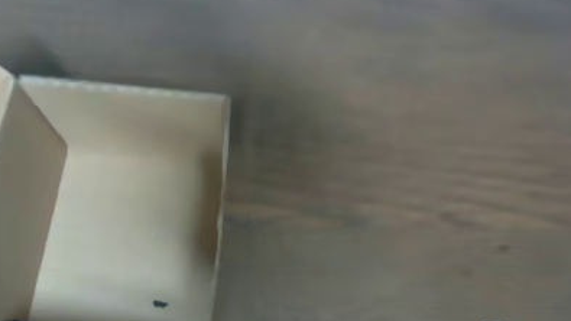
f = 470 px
How far from the camera would you say the spot at pixel column 44, row 113 is? Use inches. No need to be exact.
Answer:
13 inches
How far is the spot at pixel column 311, row 22 from me, looking through this camera? Use inches. No need to be exact.
Answer:
18 inches
Depth-wise, the spot at pixel column 101, row 62 or the spot at pixel column 49, row 120: which comes first?
Answer:
The spot at pixel column 49, row 120
Pick the farther one: the spot at pixel column 486, row 123 or the spot at pixel column 383, row 260.
Answer:
The spot at pixel column 486, row 123
Find the distance between the spot at pixel column 116, row 62 and the camera. Use inches. No need to be exact.
Answer:
16 inches
